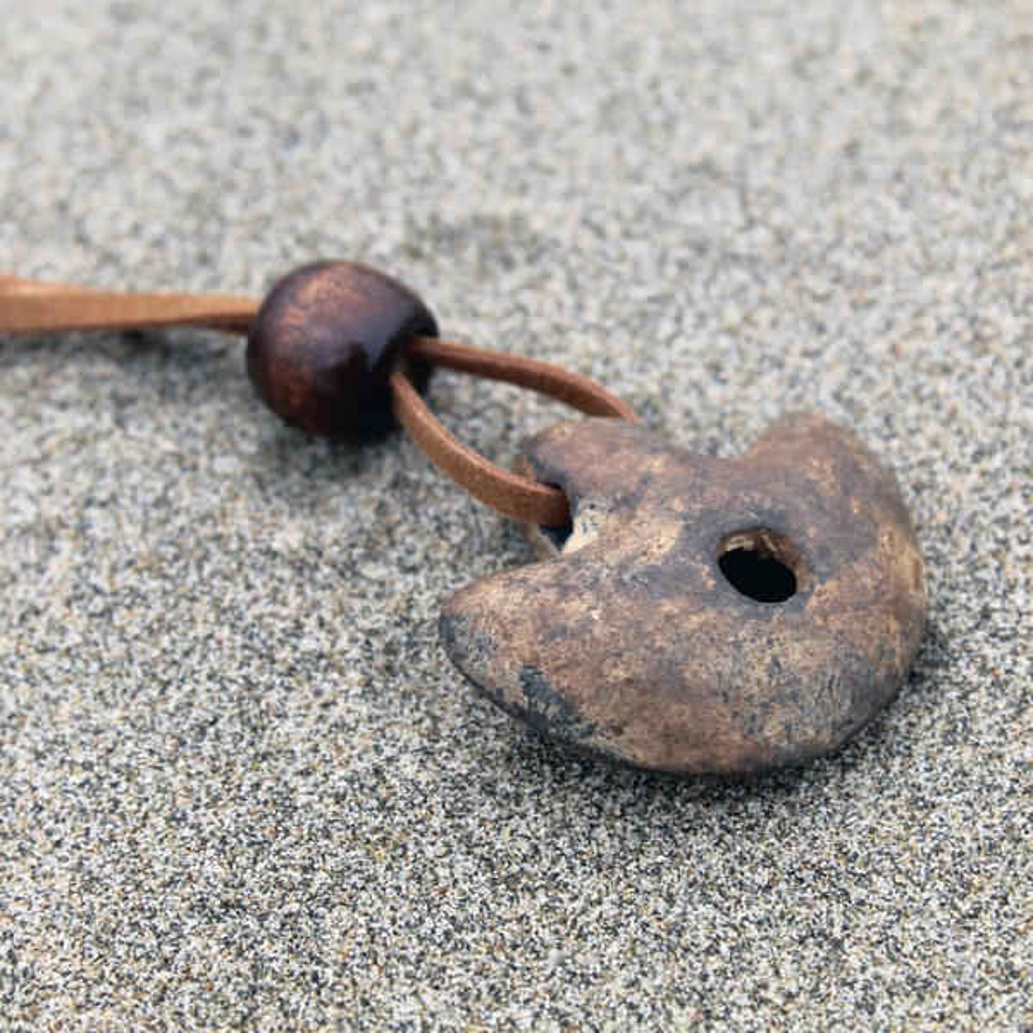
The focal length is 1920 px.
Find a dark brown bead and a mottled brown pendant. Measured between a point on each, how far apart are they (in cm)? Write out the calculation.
Dark brown bead: pixel (334, 348), depth ≈ 17.4 cm
Mottled brown pendant: pixel (703, 601), depth ≈ 15.5 cm
Gap in the image plane ≈ 3.8 cm
Depth gap = 17.4 − 15.5 = 1.9 cm
Straight-line distance = √(gap in the image plane² + depth gap²) = √(3.8² + 1.9²) = 4.2 cm
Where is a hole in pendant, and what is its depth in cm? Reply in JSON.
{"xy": [761, 565], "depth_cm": 16.4}
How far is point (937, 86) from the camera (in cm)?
21.0
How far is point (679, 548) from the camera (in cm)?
15.8
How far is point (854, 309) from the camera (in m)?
0.191
